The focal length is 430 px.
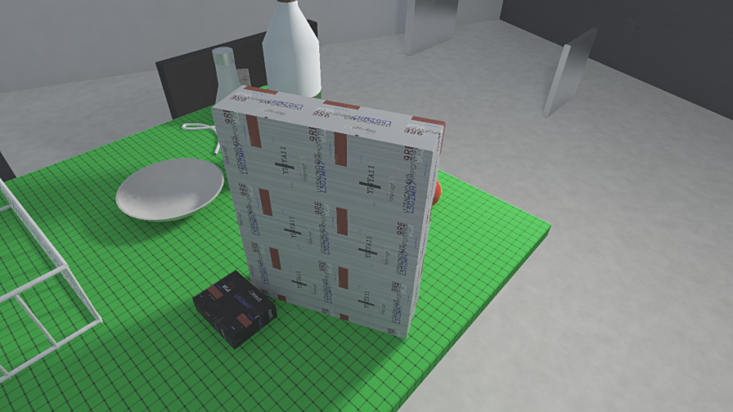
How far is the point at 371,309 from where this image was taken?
518 mm

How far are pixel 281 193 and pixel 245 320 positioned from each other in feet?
0.586

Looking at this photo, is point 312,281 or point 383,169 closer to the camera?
point 383,169

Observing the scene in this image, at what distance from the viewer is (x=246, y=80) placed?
904mm

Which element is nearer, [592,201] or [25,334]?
[25,334]

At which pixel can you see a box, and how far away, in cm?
(235, 308), 53.1 cm

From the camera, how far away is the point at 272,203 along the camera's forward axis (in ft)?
1.512

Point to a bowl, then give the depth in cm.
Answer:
[170,190], 74.6 cm

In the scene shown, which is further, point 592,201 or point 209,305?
point 592,201

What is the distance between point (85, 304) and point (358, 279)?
0.366 meters

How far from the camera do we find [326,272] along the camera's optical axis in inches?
19.79

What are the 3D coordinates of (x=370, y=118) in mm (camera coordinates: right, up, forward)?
(4, 82, 396)

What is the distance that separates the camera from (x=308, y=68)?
66.5 centimetres

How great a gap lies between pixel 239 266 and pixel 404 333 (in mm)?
260

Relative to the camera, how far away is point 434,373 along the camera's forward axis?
144.5 cm

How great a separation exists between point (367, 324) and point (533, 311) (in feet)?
4.289

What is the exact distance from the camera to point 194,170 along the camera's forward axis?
76.9 cm

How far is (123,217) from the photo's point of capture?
69.5 cm

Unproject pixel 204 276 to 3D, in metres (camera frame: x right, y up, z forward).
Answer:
(-0.229, -0.100, 0.603)
